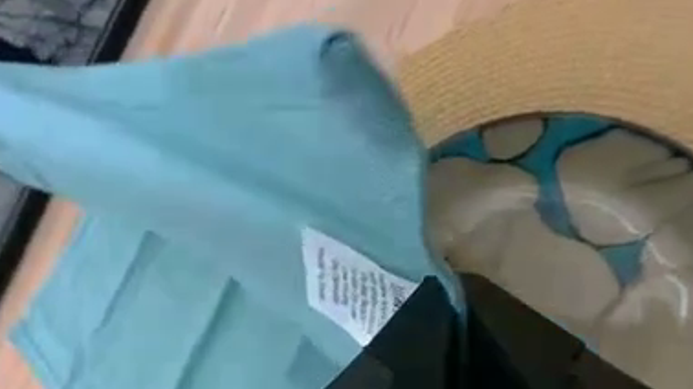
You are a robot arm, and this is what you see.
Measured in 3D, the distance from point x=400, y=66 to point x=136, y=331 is 259 mm.
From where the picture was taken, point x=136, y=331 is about 429 mm away.
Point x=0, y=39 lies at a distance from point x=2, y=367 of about 2378 mm.
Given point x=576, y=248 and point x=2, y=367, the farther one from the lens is point x=2, y=367.
